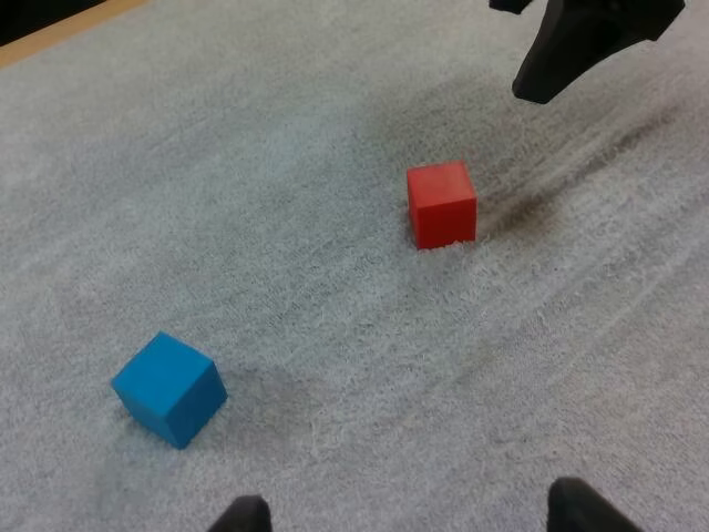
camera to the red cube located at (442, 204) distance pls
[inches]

11.4

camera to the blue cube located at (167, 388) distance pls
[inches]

9.2

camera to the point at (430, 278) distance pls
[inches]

11.3

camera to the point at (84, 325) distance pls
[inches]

11.4

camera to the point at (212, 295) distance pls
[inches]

11.5

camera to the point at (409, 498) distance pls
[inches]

9.0

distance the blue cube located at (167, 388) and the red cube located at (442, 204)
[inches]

5.3

